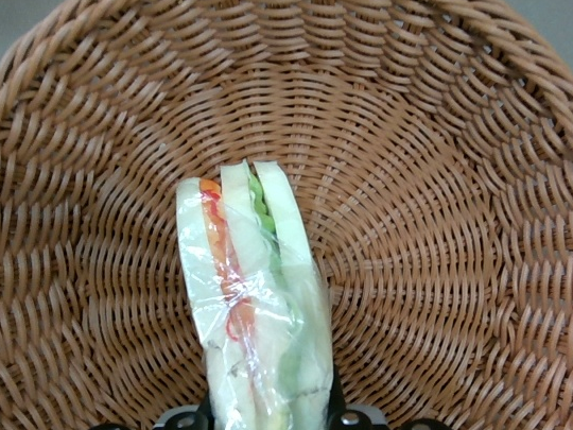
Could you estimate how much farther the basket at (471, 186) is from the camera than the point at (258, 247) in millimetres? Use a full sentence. Relative to the camera, the basket at (471, 186) is deeper than the point at (258, 247) by 54 mm.
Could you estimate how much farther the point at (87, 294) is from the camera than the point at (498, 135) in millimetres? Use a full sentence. Relative to the camera, the point at (87, 294) is deeper than the point at (498, 135) by 31 mm.
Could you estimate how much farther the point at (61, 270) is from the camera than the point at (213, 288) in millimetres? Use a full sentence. Relative to the camera, the point at (61, 270) is deeper than the point at (213, 288) by 64 mm.
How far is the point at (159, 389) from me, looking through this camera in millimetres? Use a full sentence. The point at (159, 389) lies at roughly 212 mm from the camera.
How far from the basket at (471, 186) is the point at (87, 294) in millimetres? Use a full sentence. The estimated distance from the basket at (471, 186) to the point at (87, 294) is 206 mm.
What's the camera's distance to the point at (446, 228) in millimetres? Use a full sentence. The camera is separated from the point at (446, 228) by 206 mm.
